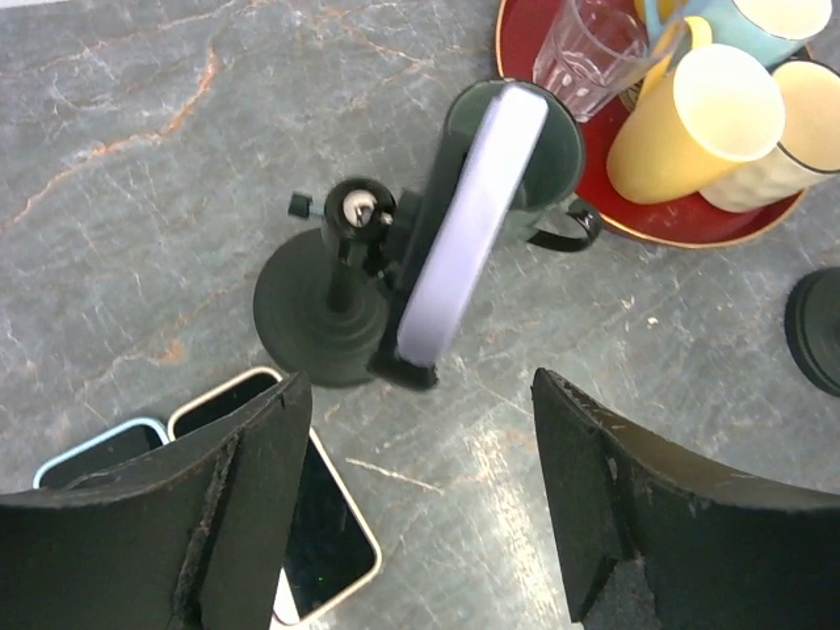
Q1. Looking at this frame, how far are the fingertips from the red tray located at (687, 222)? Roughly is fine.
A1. 36 cm

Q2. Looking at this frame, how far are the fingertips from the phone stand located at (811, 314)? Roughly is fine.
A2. 41 cm

